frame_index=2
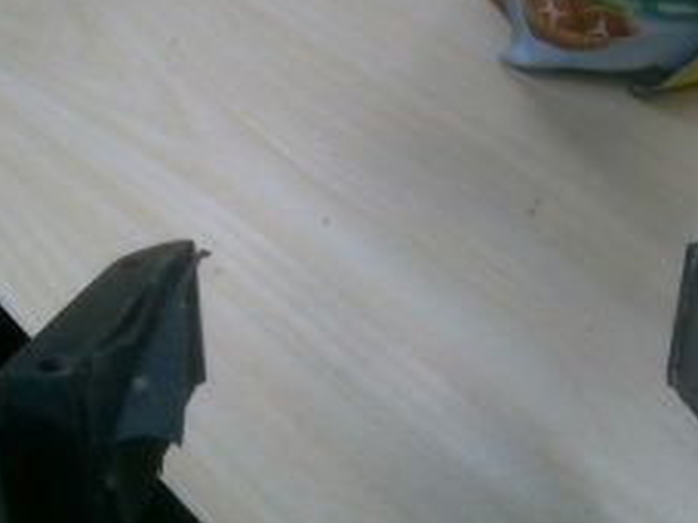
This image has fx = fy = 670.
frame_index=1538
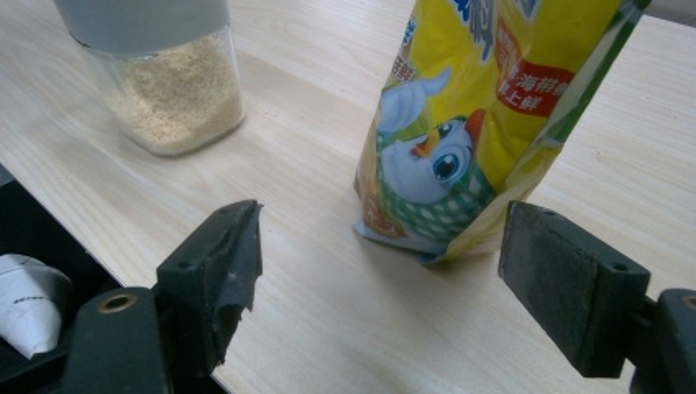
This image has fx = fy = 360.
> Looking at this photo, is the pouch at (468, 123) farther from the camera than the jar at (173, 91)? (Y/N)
N
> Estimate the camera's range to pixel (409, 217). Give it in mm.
around 143 mm
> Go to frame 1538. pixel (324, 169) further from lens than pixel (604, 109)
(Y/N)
N
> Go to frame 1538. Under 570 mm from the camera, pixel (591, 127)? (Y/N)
Y
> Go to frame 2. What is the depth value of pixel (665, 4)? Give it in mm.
around 136 mm
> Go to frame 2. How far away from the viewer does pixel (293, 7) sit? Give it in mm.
around 204 mm
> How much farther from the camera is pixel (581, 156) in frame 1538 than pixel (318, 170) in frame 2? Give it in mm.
70 mm
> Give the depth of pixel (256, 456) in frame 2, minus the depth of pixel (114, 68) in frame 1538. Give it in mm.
-42 mm
